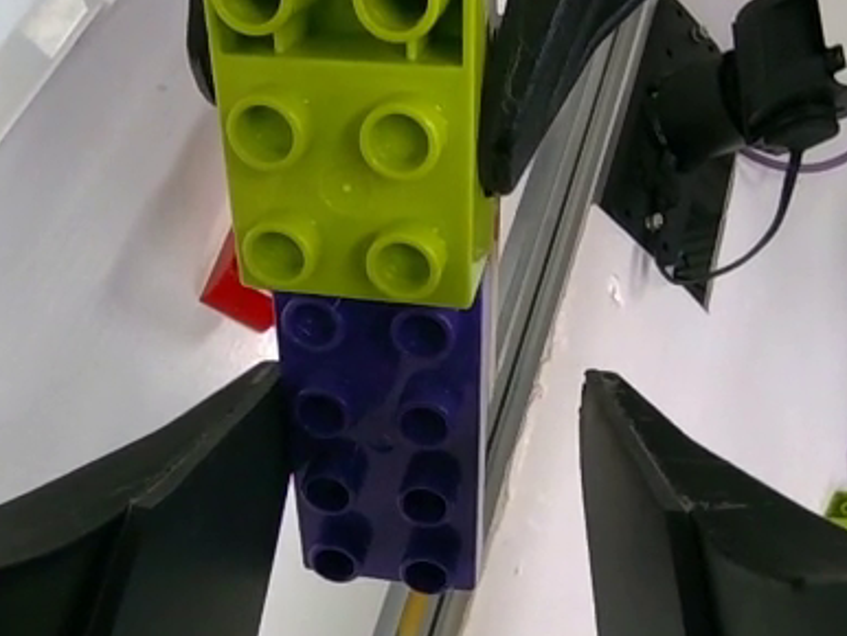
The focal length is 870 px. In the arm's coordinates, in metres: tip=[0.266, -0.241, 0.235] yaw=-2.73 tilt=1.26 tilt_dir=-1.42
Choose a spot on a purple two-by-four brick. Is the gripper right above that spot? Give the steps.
Purple two-by-four brick: at (382, 378)
Going straight down, the gripper lands at: (428, 389)
Error right in the image ≈ -0.016 m
Error up in the image ≈ -0.002 m
Image right, in the arm's axes = (cos(yaw), sin(yaw)) = (cos(-2.73), sin(-2.73)) = (-0.916, -0.400)
Image up, in the arm's axes = (-sin(yaw), cos(yaw)) = (0.400, -0.916)
Move = error right × image right + error up × image up = -0.016 × (-0.916, -0.400) + (-0.002) × (0.400, -0.916) = (0.014, 0.008) m
New position = tip + move = (0.266, -0.241) + (0.014, 0.008) = (0.280, -0.233) m
Distance to move = √(0.014² + 0.008²) = 0.016 m
Lined up (within 0.02 m)? 0.016 < 0.02, so yes
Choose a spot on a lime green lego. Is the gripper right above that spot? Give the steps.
Lime green lego: at (347, 20)
Going straight down, the gripper lands at: (428, 389)
Error right in the image ≈ -0.043 m
Error up in the image ≈ 0.034 m
Image right, in the arm's axes = (cos(yaw), sin(yaw)) = (cos(-2.73), sin(-2.73)) = (-0.916, -0.400)
Image up, in the arm's axes = (-sin(yaw), cos(yaw)) = (0.400, -0.916)
Move = error right × image right + error up × image up = -0.043 × (-0.916, -0.400) + 0.034 × (0.400, -0.916) = (0.053, -0.014) m
New position = tip + move = (0.266, -0.241) + (0.053, -0.014) = (0.319, -0.255) m
Distance to move = √(0.053² + (-0.014)²) = 0.055 m
Lined up (within 0.02 m)? 0.055 ≥ 0.02, so no
